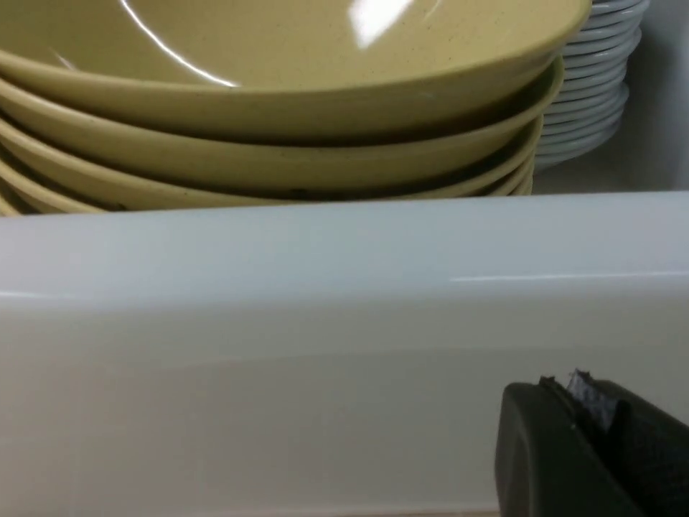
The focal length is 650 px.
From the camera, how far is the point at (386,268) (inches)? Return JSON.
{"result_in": 5.0}
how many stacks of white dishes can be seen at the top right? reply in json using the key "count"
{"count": 1}
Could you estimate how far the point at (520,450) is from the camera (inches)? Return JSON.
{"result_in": 4.0}
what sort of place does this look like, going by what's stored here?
a shelf or cupboard for dishes
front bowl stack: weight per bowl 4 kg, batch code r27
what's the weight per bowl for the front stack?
4 kg
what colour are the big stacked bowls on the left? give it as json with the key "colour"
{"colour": "yellow"}
